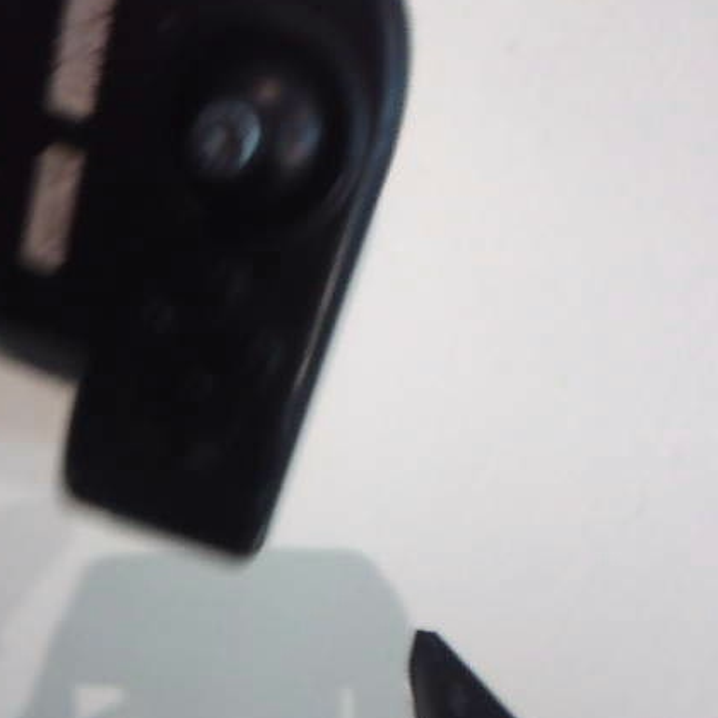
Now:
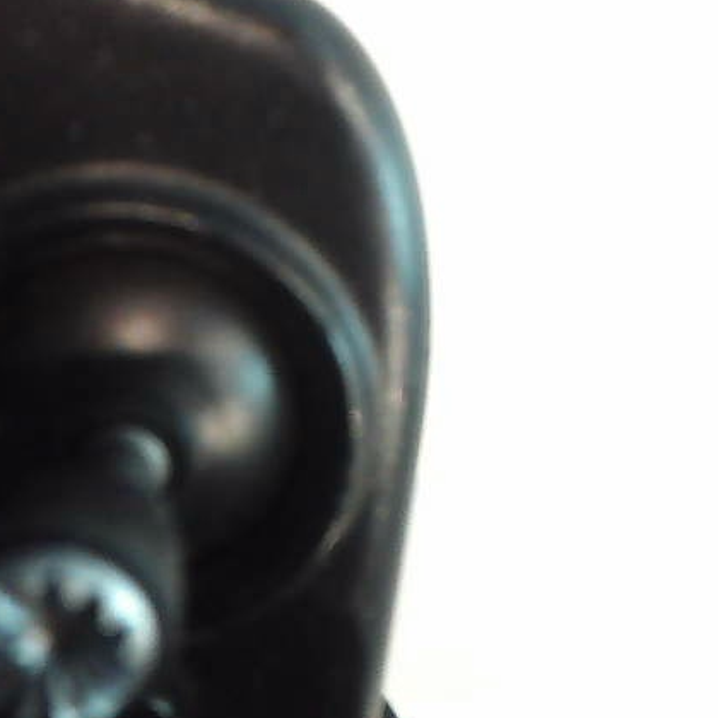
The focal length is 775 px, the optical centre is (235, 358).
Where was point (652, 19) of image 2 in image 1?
[597, 40]
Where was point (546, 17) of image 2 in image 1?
[536, 26]
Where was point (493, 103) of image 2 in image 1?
[497, 69]
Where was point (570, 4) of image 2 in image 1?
[551, 21]
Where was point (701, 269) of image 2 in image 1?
[602, 198]
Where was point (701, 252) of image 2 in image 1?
[603, 187]
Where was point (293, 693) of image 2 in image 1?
[304, 306]
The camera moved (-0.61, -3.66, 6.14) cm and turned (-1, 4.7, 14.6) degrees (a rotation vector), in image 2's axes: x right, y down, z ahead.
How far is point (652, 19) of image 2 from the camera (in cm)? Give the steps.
Same point in image 1: (597, 40)
Lens distortion: small
Corrected for the turn = (597, 40) rotated by (1, -4.7, -14.6) degrees = (435, -38)
Parallax in x = 435 - 652 = -217 px
Pixels from centre = 435 - 235 = 200 px
Depth = (focal length * move right - pixels from centre * move ahead) / parallax = (775 * (-0.61) - 200 * 6.14) / (-217) = (-472.75 - 1228) / (-217) = -1700.75 / (-217) = 7.8 cm
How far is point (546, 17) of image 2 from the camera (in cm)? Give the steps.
Same point in image 1: (536, 26)
Lens distortion: small
Corrected for the turn = (536, 26) rotated by (1, -4.7, -14.6) degrees = (375, -38)
Parallax in x = 375 - 546 = -171 px
Pixels from centre = 375 - 235 = 140 px
Depth = (focal length * move right - pixels from centre * move ahead) / parallax = (775 * (-0.61) - 140 * 6.14) / (-171) = (-472.75 - 859.6) / (-171) = -1332.35 / (-171) = 7.8 cm
